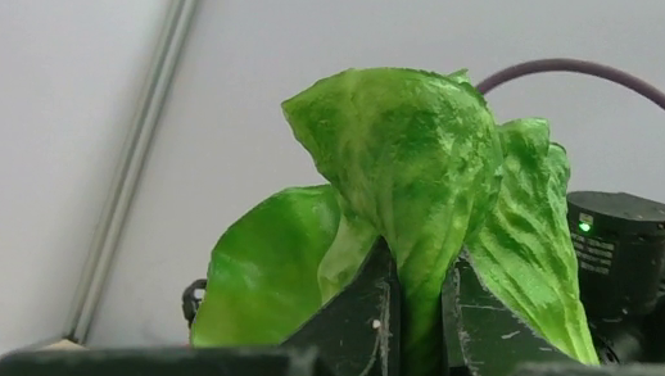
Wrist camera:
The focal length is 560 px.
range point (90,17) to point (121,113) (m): 0.161
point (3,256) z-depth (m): 0.771
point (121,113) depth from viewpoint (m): 0.868
